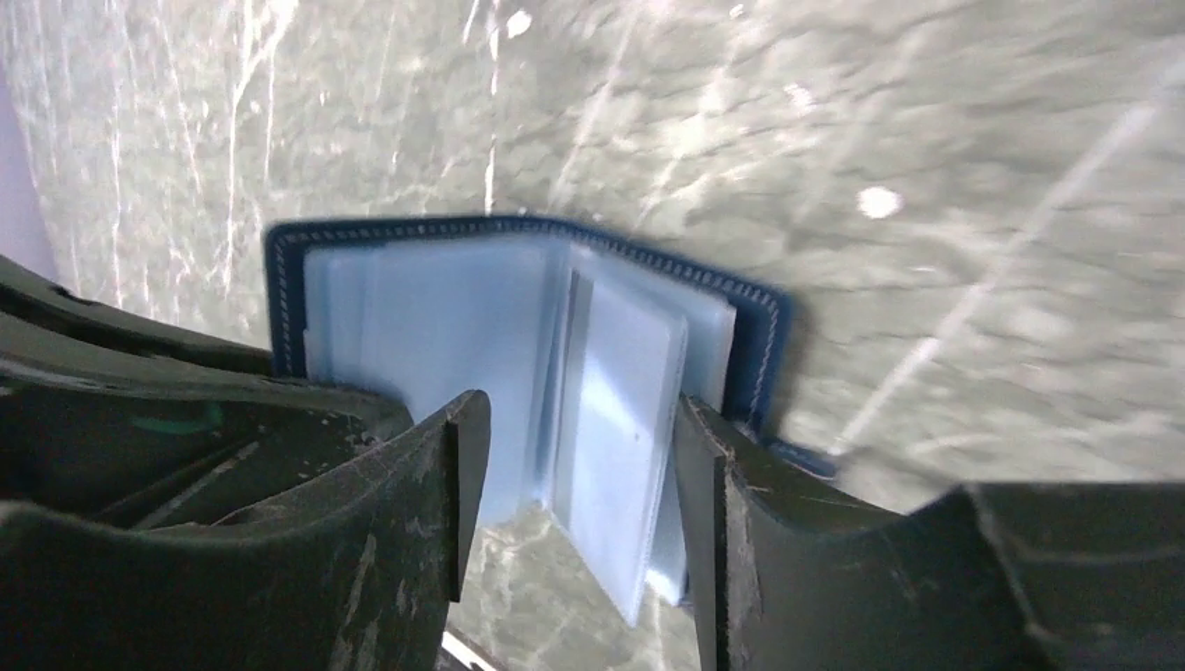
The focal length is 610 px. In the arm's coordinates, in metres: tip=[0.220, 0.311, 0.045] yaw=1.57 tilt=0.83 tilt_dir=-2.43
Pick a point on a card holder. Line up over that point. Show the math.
Card holder: pixel (524, 308)
Spot straight below the gripper: (617, 389)
Error right in the image ≈ -0.034 m
Error up in the image ≈ 0.017 m
Image right, in the arm's axes = (cos(yaw), sin(yaw)) = (cos(1.57), sin(1.57)) = (0.001, 1.000)
Image up, in the arm's axes = (-sin(yaw), cos(yaw)) = (-1.000, 0.001)
Move = error right × image right + error up × image up = -0.034 × (0.001, 1.000) + 0.017 × (-1.000, 0.001) = (-0.017, -0.034) m
New position = tip + move = (0.220, 0.311) + (-0.017, -0.034) = (0.203, 0.277) m
Length of the move = √((-0.017)² + (-0.034)²) = 0.038 m
Lined up to begin with (within 0.02 m)? 0.038 ≥ 0.02, so no
